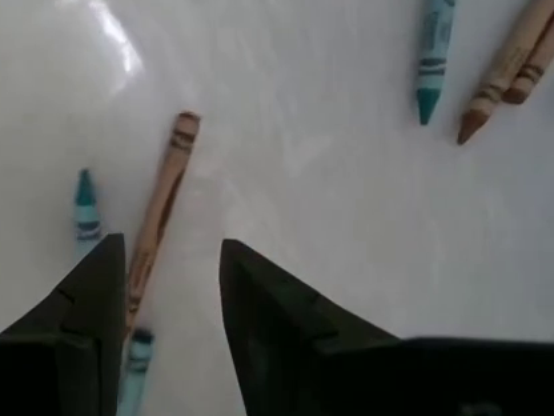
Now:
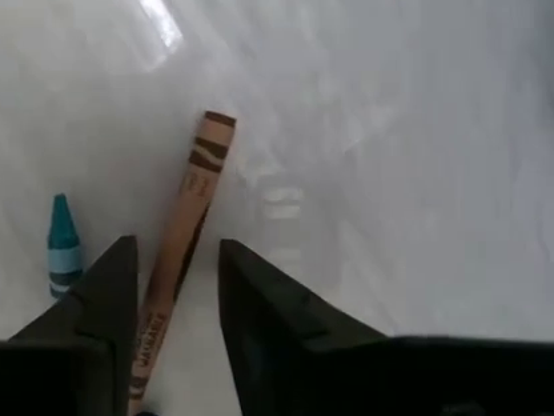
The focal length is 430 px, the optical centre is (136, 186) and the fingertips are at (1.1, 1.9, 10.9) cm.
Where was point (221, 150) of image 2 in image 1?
[190, 137]
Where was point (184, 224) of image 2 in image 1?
[165, 183]
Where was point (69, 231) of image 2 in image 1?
[90, 193]
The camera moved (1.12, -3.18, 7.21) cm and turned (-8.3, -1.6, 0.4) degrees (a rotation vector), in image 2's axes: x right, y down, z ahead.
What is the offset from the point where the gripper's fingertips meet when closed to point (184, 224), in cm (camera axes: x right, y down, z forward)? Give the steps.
In image 1: (165, 183)
Lens distortion: small
With the camera's turn undone = (165, 183) rotated by (8.3, 1.6, -0.4) degrees = (177, 120)
Shift in y = 120 - 224 = -104 px
Pixels from centre = 120 - 186 = -66 px
Depth = (focal length * move down - pixels from centre * move ahead) / shift = (430 * (-3.18) - (-66) * 7.21) / (-104) = (-1367.4 - (-475.86)) / (-104) = -891.54 / (-104) = 8.6 cm
Right of the camera = (x - centre x) * depth / focal length = (184 - 136) * 8.6 / 430 = 1.0 cm
Down from the camera = (y - centre y) * depth / focal length = (224 - 186) * 8.6 / 430 = 0.8 cm
From the fingertips = (right, down, depth) - fingertips = (1.0, 0.8, 8.6) - (1.1, 1.9, 10.9) = (-0.1, -1.1, -2.3) cm
If I closed now, would that point be between the fingertips? no
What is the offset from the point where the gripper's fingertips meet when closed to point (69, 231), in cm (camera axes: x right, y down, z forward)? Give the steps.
In image 1: (90, 193)
Lens distortion: small
With the camera's turn undone = (90, 193) rotated by (8.3, 1.6, -0.4) degrees = (102, 131)
Shift in y = 131 - 231 = -100 px
Pixels from centre = 131 - 186 = -55 px
Depth = (focal length * move down - pixels from centre * move ahead) / shift = (430 * (-3.18) - (-55) * 7.21) / (-100) = (-1367.4 - (-396.55)) / (-100) = -970.85 / (-100) = 9.7 cm
Right of the camera = (x - centre x) * depth / focal length = (69 - 136) * 9.7 / 430 = -1.5 cm
Down from the camera = (y - centre y) * depth / focal length = (231 - 186) * 9.7 / 430 = 1.0 cm
From the fingertips = (right, down, depth) - fingertips = (-1.5, 1.0, 9.7) - (1.1, 1.9, 10.9) = (-2.6, -0.9, -1.2) cm
If I closed now, would that point be between the fingertips? maybe
